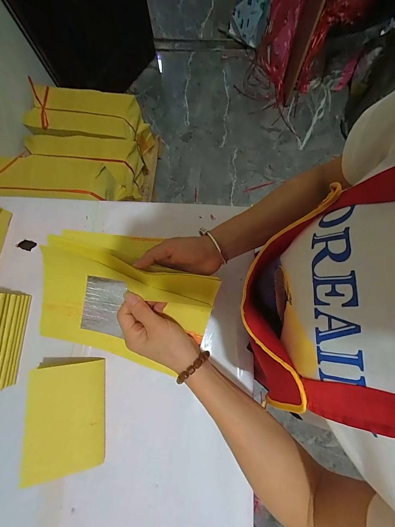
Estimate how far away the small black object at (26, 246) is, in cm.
47.8
